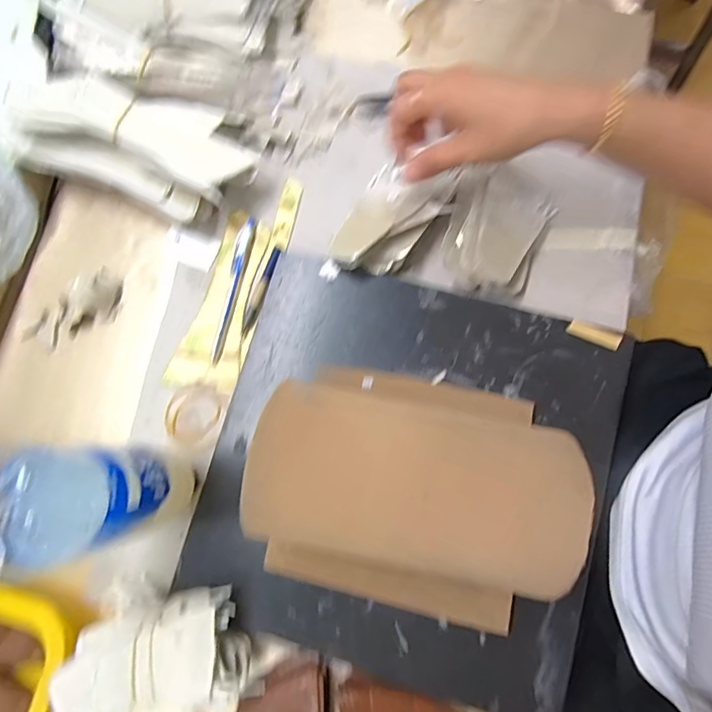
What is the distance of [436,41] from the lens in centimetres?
47.3

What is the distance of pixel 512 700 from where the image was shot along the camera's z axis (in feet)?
1.091

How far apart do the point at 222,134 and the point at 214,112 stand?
0.070 feet

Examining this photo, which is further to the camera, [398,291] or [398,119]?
[398,291]

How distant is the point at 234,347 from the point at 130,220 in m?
0.164

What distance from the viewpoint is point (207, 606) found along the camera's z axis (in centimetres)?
34.5

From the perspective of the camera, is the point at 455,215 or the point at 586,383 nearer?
the point at 586,383

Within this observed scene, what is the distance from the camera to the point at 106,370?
42.2cm

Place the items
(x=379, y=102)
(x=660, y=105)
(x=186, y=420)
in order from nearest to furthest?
(x=660, y=105) → (x=186, y=420) → (x=379, y=102)

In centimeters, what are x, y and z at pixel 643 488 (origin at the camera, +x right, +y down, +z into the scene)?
(21.1, 9.7, 34.1)

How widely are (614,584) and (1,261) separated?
58.3 centimetres

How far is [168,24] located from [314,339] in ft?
1.109

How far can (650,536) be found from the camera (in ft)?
1.066

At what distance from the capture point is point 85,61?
452mm

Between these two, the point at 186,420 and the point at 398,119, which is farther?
the point at 186,420

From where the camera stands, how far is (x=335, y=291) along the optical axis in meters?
0.405

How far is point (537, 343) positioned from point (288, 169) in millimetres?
283

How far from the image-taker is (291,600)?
14.20 inches

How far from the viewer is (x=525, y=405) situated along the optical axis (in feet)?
1.197

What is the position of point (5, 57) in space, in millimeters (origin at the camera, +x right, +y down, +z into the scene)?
(-346, -295, 477)

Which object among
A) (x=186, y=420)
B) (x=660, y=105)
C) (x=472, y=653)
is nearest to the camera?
(x=660, y=105)

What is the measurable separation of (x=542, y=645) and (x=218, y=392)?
0.321 m

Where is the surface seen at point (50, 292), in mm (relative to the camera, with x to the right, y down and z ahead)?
(-288, -60, 451)
